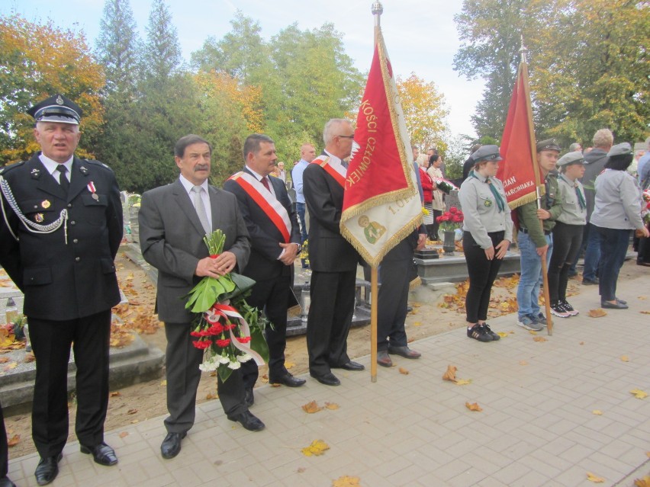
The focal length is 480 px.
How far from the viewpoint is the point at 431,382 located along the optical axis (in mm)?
4449

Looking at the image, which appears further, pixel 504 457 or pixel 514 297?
pixel 514 297

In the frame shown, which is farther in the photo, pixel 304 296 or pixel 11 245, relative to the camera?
pixel 304 296

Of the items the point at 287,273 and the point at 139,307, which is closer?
the point at 287,273

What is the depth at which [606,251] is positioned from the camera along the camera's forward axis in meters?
6.84

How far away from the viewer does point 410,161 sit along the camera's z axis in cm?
455

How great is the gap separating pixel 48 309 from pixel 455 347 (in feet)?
13.3

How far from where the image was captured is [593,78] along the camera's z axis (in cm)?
2831

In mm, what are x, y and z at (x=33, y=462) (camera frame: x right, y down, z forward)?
(-1933, 1450, 3211)

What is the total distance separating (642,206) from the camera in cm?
739

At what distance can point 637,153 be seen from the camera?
11.6 metres

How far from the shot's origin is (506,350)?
17.3 ft

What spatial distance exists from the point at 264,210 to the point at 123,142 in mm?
21232

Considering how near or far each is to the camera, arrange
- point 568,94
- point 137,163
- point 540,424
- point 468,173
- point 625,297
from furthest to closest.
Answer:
point 568,94
point 137,163
point 625,297
point 468,173
point 540,424

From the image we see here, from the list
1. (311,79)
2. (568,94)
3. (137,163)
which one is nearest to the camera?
(137,163)

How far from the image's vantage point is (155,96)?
80.1ft

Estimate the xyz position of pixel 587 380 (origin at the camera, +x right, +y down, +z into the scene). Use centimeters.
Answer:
(239, 125, 443)

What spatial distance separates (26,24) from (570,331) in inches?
920

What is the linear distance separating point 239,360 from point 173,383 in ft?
1.60

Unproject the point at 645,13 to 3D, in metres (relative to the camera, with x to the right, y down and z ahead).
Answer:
(16.76, -12.07, 25.39)

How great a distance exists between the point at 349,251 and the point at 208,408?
71.4 inches

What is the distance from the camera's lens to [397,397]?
13.6 feet

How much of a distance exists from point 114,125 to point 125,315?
18843 mm
